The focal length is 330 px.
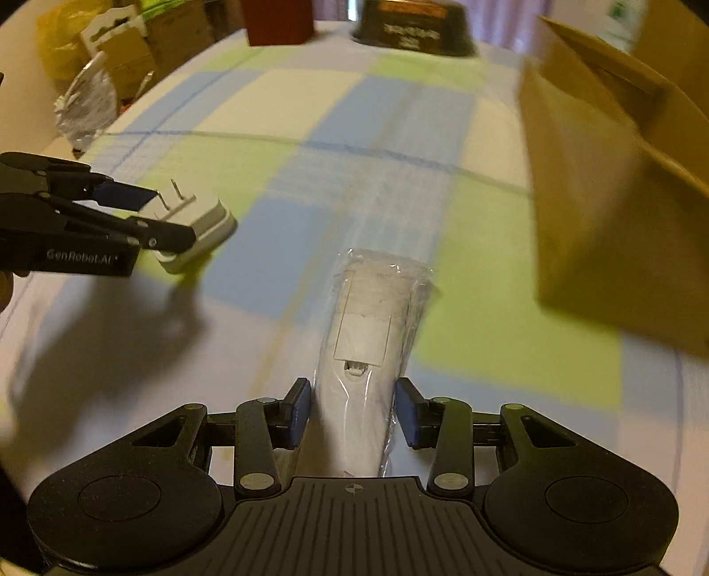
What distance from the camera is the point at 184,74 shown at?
15.35 inches

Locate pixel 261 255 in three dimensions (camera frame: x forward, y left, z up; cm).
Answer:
(21.0, 6.1, 3.4)

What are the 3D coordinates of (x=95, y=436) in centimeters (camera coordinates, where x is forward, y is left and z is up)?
(14.9, 16.2, -8.1)

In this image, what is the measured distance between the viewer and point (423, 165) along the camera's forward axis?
254 mm

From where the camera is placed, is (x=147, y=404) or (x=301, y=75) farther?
(x=301, y=75)

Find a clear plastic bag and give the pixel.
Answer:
(370, 349)

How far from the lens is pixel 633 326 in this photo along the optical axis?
17.2 centimetres

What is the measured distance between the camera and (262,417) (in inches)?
3.37

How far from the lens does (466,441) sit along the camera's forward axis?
2.81 inches

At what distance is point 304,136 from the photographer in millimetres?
278

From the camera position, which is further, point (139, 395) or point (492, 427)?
point (139, 395)

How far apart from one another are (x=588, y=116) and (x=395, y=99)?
0.771 feet

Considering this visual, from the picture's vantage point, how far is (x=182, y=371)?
0.562ft

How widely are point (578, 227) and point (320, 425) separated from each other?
0.536 ft

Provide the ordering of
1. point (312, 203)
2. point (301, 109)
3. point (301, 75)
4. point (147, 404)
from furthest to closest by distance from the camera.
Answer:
point (301, 75) > point (301, 109) > point (312, 203) > point (147, 404)

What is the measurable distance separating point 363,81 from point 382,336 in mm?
348

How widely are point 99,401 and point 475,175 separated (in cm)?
32.9

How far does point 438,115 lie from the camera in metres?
0.297
